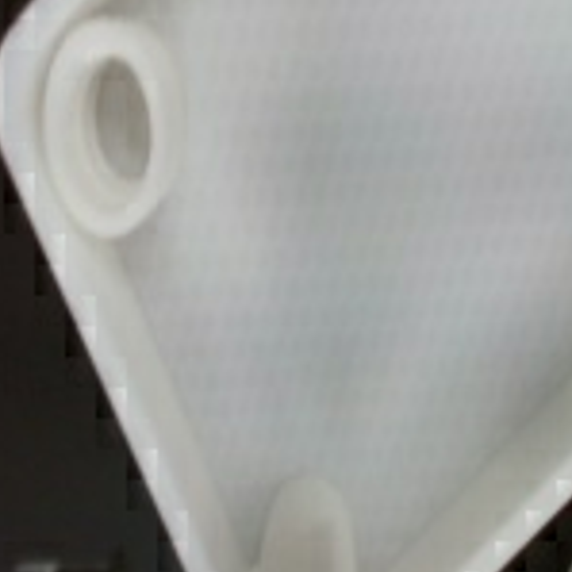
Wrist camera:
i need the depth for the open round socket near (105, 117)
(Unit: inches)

7.7 inches

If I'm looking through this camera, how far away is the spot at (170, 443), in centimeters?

19.1 centimeters

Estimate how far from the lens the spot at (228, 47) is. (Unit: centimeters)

19.4 centimeters

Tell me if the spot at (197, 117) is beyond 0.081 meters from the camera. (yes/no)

Yes

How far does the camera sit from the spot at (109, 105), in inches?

7.7 inches

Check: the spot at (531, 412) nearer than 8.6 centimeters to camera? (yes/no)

No

